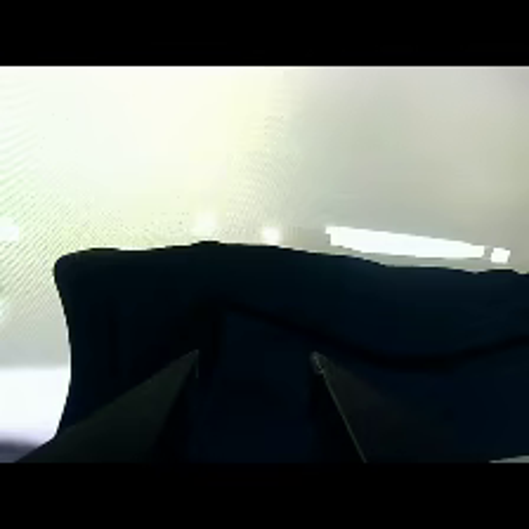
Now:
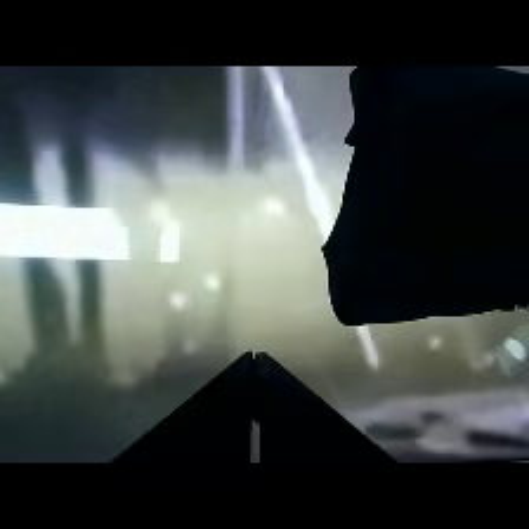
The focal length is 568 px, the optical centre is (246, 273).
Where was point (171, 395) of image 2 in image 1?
out of view
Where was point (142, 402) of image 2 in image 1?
out of view
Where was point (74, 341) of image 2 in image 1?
out of view
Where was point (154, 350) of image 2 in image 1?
out of view
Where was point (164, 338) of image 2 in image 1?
out of view
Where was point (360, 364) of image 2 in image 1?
out of view
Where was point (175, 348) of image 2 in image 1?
out of view
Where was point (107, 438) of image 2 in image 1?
out of view
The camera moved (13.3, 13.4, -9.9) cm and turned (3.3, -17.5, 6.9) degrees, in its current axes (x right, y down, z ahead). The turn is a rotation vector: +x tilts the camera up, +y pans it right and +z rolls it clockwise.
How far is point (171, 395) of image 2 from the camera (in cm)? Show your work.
In image 1: out of view, so can't triangulate
Depth by eye ≈ 45.1 cm
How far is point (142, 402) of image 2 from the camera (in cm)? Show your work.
In image 1: out of view, so can't triangulate
Depth by eye ≈ 44.9 cm
